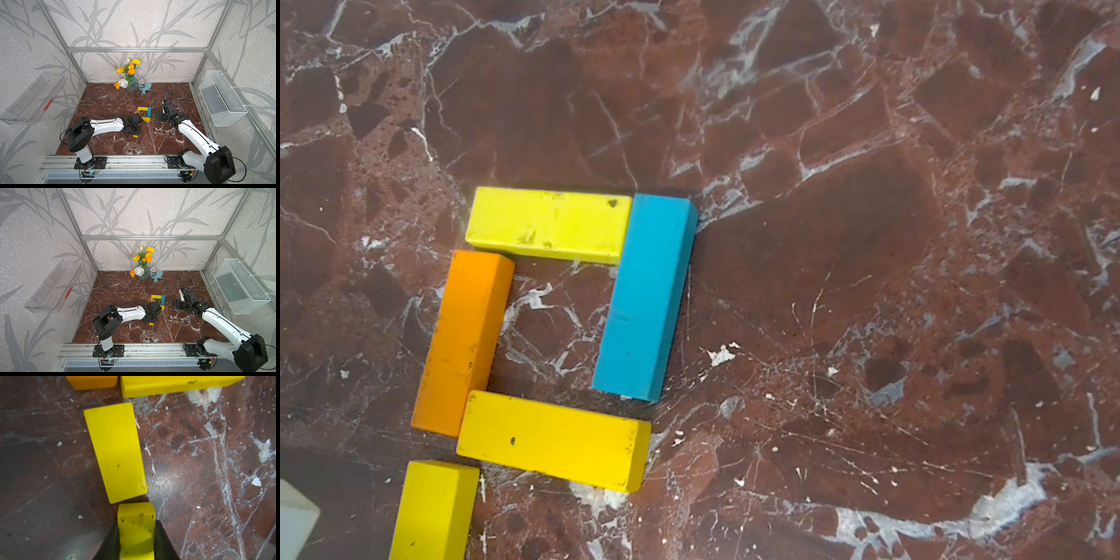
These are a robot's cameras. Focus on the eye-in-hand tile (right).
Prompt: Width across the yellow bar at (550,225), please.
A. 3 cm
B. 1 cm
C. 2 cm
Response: A

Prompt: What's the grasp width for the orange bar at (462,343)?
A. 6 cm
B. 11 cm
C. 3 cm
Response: C

